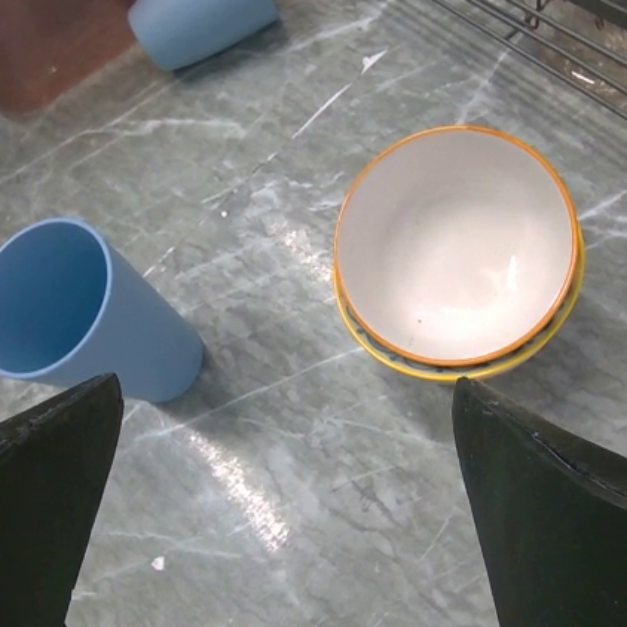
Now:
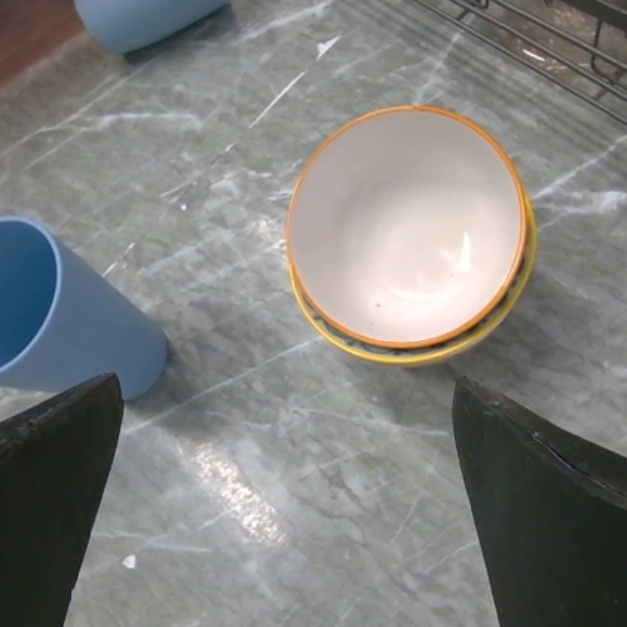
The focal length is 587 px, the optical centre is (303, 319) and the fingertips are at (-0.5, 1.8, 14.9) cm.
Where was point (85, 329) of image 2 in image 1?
[130, 331]
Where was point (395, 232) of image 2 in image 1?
[442, 249]
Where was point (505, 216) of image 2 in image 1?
[555, 239]
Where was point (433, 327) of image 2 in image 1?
[475, 346]
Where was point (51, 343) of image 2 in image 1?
[98, 344]
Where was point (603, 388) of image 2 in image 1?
out of view
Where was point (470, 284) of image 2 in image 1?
[515, 305]
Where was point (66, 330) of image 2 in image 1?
[112, 331]
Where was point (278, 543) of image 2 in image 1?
[308, 552]
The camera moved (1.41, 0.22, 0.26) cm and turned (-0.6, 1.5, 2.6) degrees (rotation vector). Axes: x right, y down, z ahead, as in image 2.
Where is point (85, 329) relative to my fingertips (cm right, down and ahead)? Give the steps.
Match in image 1: (130, 331)
Lens distortion: small
With the camera's turn undone = (130, 331) rotated by (0.6, -1.5, -2.6) degrees = (114, 333)
Shift in x = 114 - 85 = 29 px
Pixels from centre = 114 - 303 = -189 px
Depth = (focal length * move right - pixels from centre * move ahead) / shift = (587 * 1.41 - (-189) * 0.26) / 29 = (827.67 - (-49.14)) / 29 = 876.81 / 29 = 30.2 cm
Right of the camera = (x - centre x) * depth / focal length = (85 - 303) * 30.2 / 587 = -11.2 cm
Down from the camera = (y - centre y) * depth / focal length = (329 - 319) * 30.2 / 587 = 0.5 cm
Offset = (right, down, depth) - fingertips = (-11.2, 0.5, 30.2) - (-0.5, 1.8, 14.9) = (-10.7, -1.3, 15.3) cm
Between the fingers? no
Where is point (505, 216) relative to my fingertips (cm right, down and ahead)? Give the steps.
Match in image 1: (555, 239)
Lens distortion: small
With the camera's turn undone = (555, 239) rotated by (0.6, -1.5, -2.6) degrees = (533, 223)
Shift in x = 533 - 505 = 28 px
Pixels from centre = 533 - 303 = 230 px
Depth = (focal length * move right - pixels from centre * move ahead) / shift = (587 * 1.41 - 230 * 0.26) / 28 = (827.67 - 59.8) / 28 = 767.87 / 28 = 27.4 cm
Right of the camera = (x - centre x) * depth / focal length = (505 - 303) * 27.4 / 587 = 9.4 cm
Down from the camera = (y - centre y) * depth / focal length = (216 - 319) * 27.4 / 587 = -4.8 cm
Offset = (right, down, depth) - fingertips = (9.4, -4.8, 27.4) - (-0.5, 1.8, 14.9) = (9.9, -6.6, 12.5) cm
Between the fingers? no
